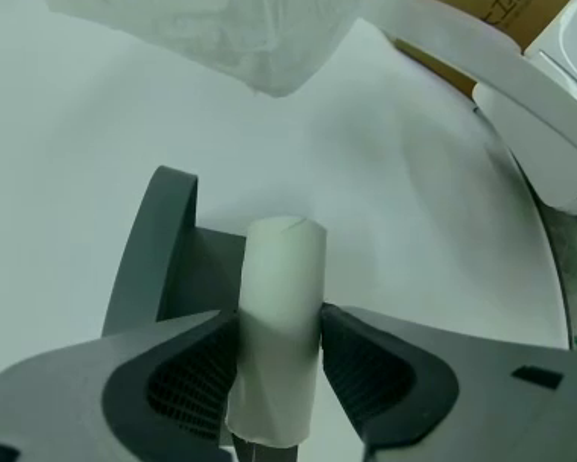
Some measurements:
1. What is the distance between the camera and the dark holder located at (166, 263)?
10 cm.
2. I need to know which of the point at (381, 101) and the point at (82, 249) is farther from the camera.
The point at (381, 101).
3. Tell me how far into the scene the empty core located at (280, 309) sits, measured from the camera.
10 cm.
4. What is the distance between the camera and the point at (87, 128)?
18 cm.
5. Give an estimate of the distance between the point at (381, 101) and the point at (87, 128).
50 cm.
